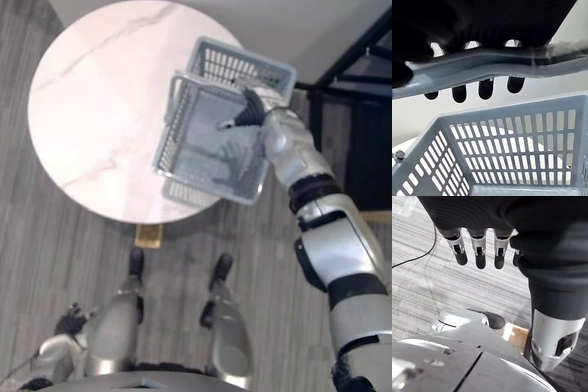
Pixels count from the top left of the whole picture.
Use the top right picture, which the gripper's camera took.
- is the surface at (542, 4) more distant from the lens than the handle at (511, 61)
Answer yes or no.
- no
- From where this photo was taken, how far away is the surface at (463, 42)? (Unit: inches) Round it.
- approx. 3 in
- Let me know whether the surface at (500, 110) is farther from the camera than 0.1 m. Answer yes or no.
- yes
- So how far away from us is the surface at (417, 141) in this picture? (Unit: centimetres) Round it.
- approx. 27 cm
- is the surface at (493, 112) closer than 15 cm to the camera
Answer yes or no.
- no
